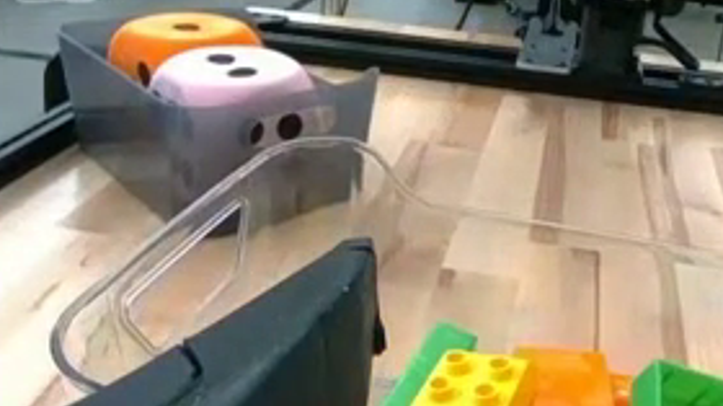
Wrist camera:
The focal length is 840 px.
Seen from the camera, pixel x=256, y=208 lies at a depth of 50.3 centimeters.
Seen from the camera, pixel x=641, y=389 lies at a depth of 29.1 centimeters.
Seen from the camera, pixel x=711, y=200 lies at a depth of 55.0 centimeters.
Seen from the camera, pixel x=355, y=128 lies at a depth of 54.0 centimeters.
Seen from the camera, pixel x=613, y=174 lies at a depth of 58.2 centimeters.
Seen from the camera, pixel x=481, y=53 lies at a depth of 78.6 centimeters.
